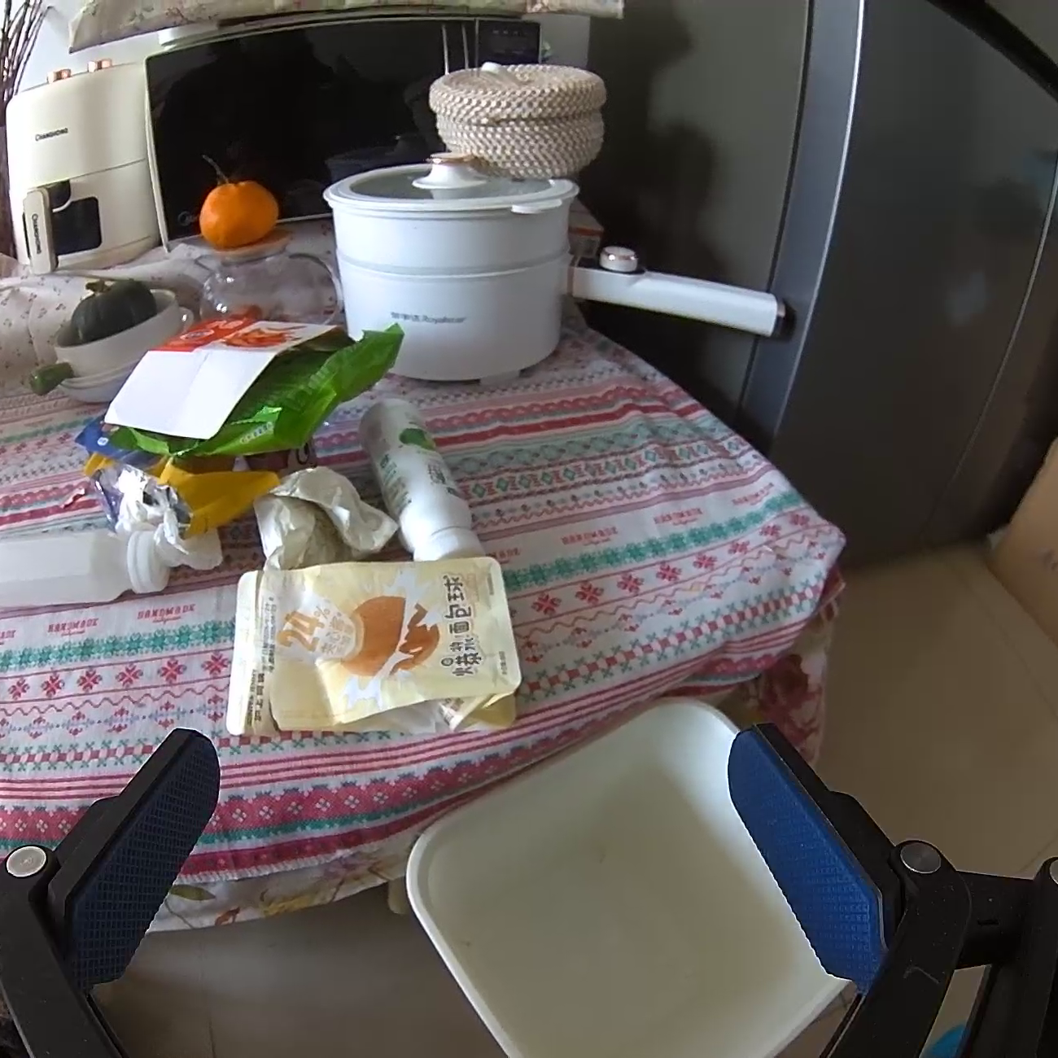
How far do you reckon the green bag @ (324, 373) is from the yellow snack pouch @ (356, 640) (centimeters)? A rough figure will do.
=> Close to 17cm.
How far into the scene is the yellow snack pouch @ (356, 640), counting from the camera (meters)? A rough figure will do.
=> It's roughly 0.31m from the lens.
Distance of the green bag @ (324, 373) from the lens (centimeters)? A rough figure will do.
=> 36cm.
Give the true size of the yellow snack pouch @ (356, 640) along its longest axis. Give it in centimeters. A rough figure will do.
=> My estimate is 14cm.
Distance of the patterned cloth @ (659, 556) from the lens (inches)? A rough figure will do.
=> 16in.
